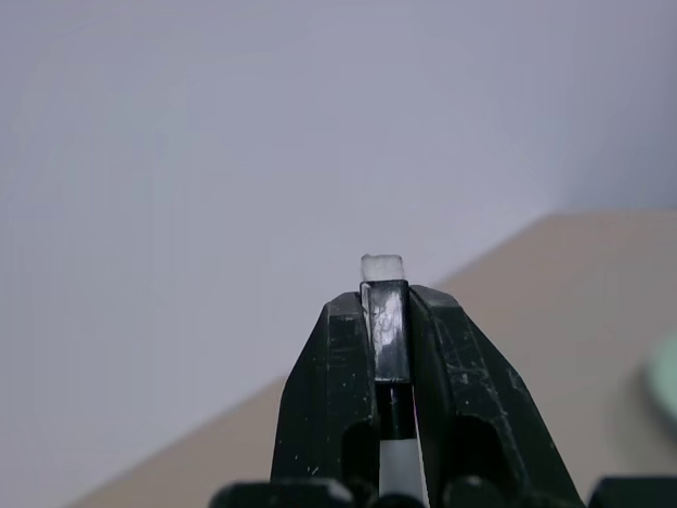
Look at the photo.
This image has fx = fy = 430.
What's farther from the viewpoint: the spot at [289, 448] or the spot at [372, 316]? Reply in plain English.
I'd go with the spot at [372, 316].

What's the length of the vector from the spot at [337, 398] to the spot at [372, 316]? Reply in plain English.
Best guess: 3.0 centimeters.

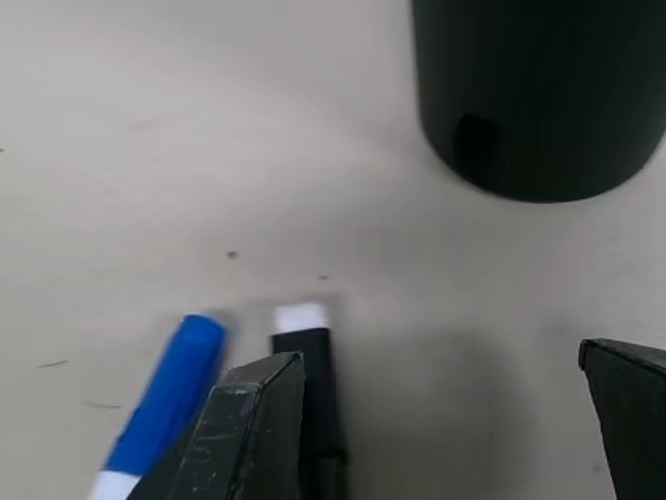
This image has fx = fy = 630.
What's farther from the viewpoint: the spot at [660, 363] or the spot at [595, 392]? Reply in plain English.
I'd go with the spot at [595, 392].

What's the length of the vector from the spot at [456, 317] to the spot at [383, 203]? Reply in plain English.
Best guess: 3.5 centimeters.

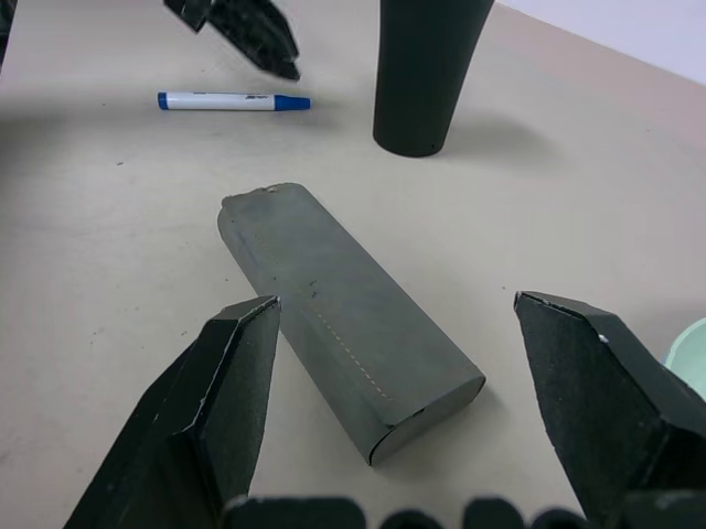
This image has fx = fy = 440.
What's farther from the viewpoint: the spot at [524, 315] or the spot at [152, 248]? Reply in plain English.
I'd go with the spot at [152, 248].

What's the length of the vector from the spot at [63, 410] to the spot at [152, 248]? Reply in plain English.
Best guess: 9.7 centimeters.

